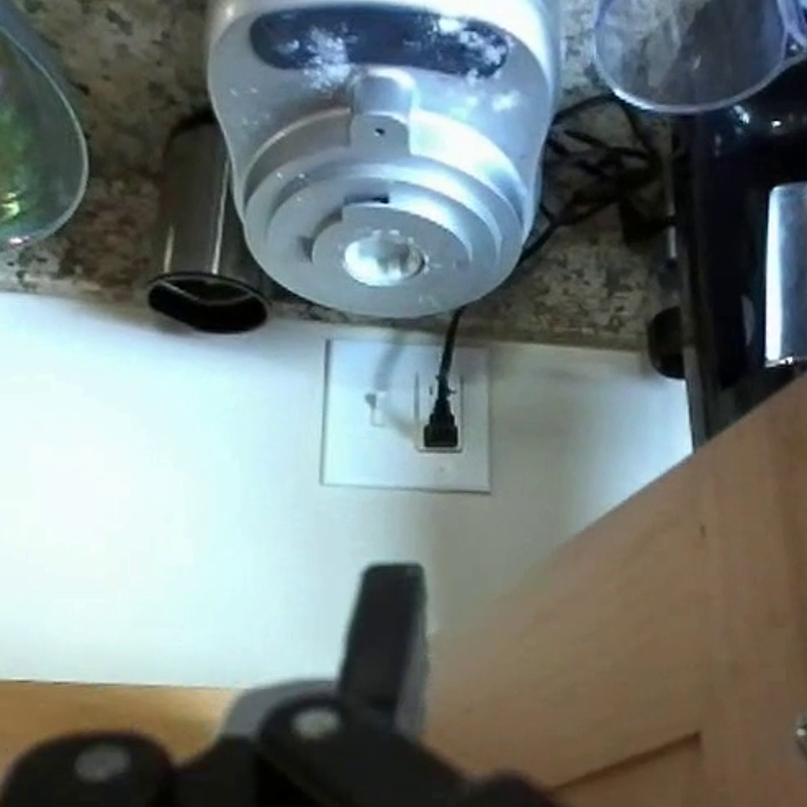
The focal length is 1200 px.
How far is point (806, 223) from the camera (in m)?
0.694
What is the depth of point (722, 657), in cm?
21.9
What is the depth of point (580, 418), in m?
0.943
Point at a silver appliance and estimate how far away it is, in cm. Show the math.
Pixel: (382, 33)
Edge pixels: (220, 119), (550, 119)
Size in pixels = 550 − 220 = 330 px
Real size ≈ 18.9 cm
Distance = focal length × real size ÷ size in pixels = 1200 × 18.9 ÷ 330 = 68.7 cm
